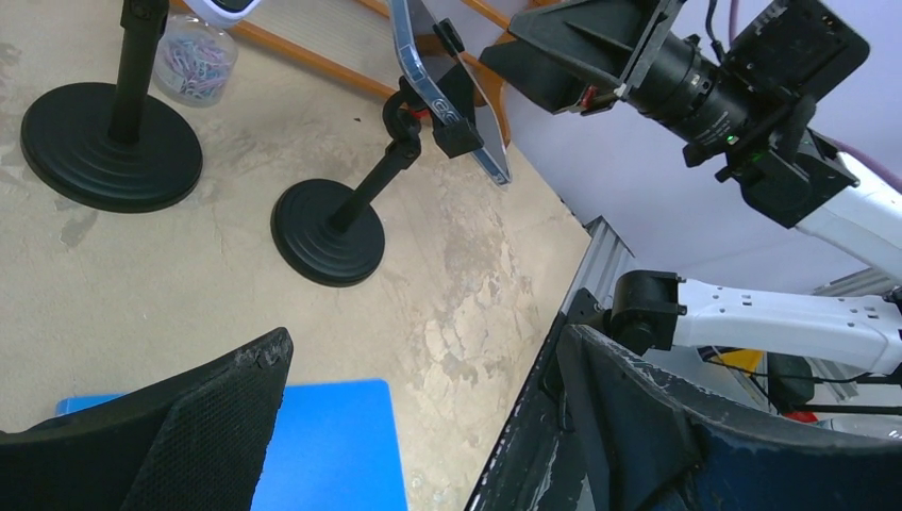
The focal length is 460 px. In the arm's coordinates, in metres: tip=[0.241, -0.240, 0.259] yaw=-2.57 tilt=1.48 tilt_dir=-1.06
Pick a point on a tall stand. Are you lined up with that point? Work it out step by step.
Tall stand: at (327, 226)
Spot straight below the gripper: (233, 467)
Error right in the picture ≈ 0.021 m
Error up in the picture ≈ 0.211 m
Picture right, in the arm's axes = (cos(yaw), sin(yaw)) = (cos(-2.57), sin(-2.57)) = (-0.841, -0.541)
Picture up, in the arm's axes = (-sin(yaw), cos(yaw)) = (0.541, -0.841)
Move = error right × picture right + error up × picture up = 0.021 × (-0.841, -0.541) + 0.211 × (0.541, -0.841) = (0.096, -0.189) m
Goal = tip + move = (0.241, -0.240) + (0.096, -0.189) = (0.337, -0.429) m
Distance to move = √(0.096² + (-0.189)²) = 0.212 m
Lined up (within 0.02 m)? 0.212 ≥ 0.02, so no
